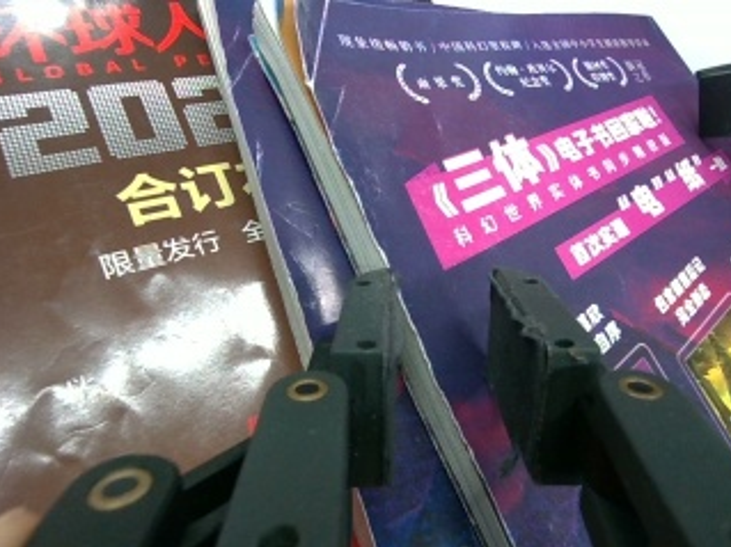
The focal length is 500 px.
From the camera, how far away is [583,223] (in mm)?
138

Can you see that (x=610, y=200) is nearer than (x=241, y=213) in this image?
No

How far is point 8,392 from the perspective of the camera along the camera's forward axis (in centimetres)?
9.8

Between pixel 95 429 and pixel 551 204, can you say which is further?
pixel 551 204

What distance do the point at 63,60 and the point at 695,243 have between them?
0.199 meters

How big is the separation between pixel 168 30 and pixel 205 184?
0.052 m

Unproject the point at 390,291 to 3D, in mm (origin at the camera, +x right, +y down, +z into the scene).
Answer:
(5, 3, 89)

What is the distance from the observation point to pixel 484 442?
0.287ft

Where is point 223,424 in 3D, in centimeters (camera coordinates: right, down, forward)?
(-3.0, 3.2, 10.6)

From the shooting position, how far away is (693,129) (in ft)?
0.650

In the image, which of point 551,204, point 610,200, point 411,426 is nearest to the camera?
point 411,426

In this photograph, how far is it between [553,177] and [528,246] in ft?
0.113

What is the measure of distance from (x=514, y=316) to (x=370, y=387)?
0.028 m

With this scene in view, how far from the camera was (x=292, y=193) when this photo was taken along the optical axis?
10.4 centimetres

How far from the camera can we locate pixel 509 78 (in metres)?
0.154

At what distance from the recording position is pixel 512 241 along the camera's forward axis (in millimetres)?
116

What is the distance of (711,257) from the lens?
164 millimetres

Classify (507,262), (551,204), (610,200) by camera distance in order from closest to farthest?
(507,262), (551,204), (610,200)

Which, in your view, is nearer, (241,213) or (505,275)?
(505,275)

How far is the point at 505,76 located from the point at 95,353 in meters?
0.136

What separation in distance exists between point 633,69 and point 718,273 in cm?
9.3

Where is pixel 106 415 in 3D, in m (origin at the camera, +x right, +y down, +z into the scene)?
(-0.051, 0.028, 0.101)

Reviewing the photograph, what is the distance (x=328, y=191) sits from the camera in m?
0.103
